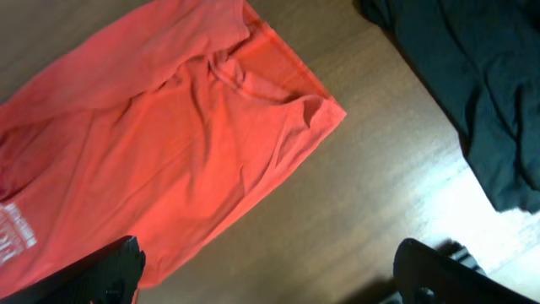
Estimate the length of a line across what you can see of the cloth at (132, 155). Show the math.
Real size ~ 38.2 cm
Opposite edges: (55, 61), (204, 243)
Apparent size = sqrt((204 - 55)**2 + (243 - 61)**2) = 235 px
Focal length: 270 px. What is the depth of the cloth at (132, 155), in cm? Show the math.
Distance = focal length * real size / apparent size = 270 * 38.2 / 235 = 43.9 cm
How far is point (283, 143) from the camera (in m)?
0.408
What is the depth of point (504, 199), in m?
0.373
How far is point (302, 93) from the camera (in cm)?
40.5
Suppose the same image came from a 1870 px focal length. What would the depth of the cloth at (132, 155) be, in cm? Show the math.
Distance = focal length * real size / apparent size = 1870 * 38.2 / 235 = 304.0 cm
